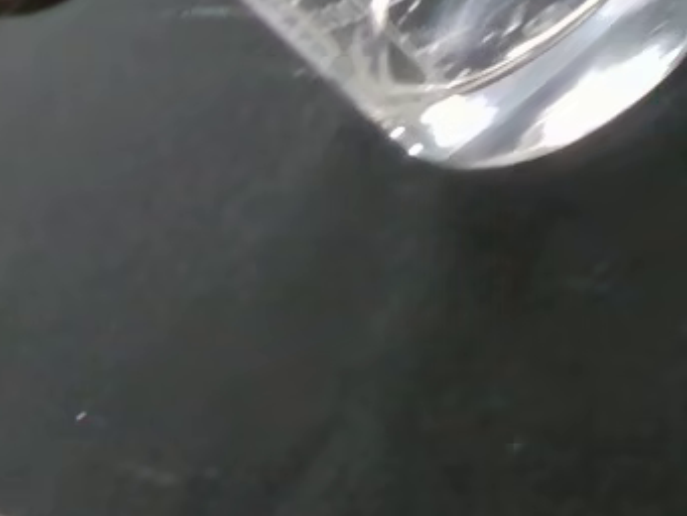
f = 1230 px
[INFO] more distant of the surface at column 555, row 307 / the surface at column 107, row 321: The surface at column 107, row 321.
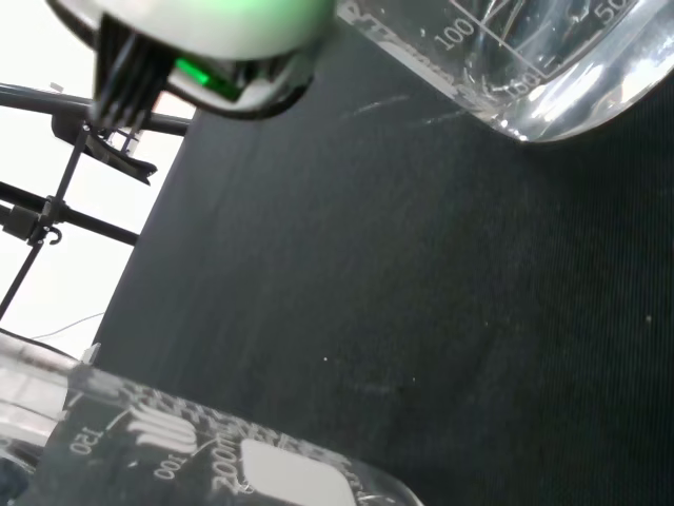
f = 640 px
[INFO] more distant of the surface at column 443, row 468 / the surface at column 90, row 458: The surface at column 443, row 468.
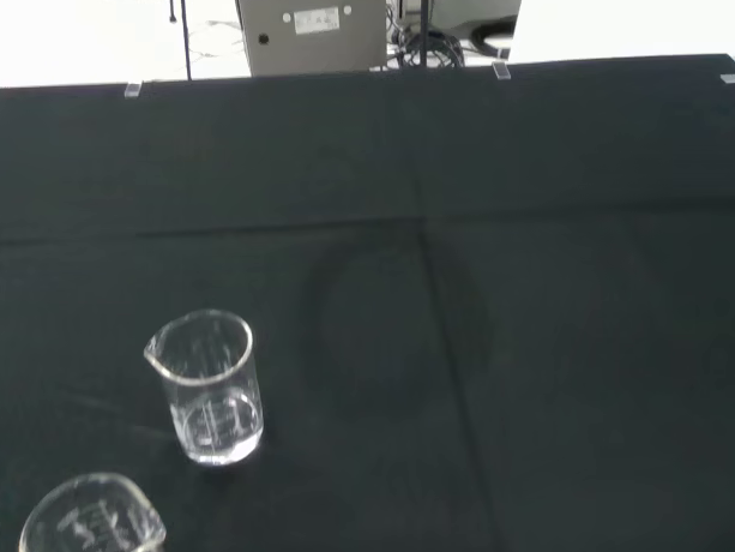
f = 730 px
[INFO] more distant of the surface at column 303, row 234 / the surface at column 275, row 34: The surface at column 275, row 34.
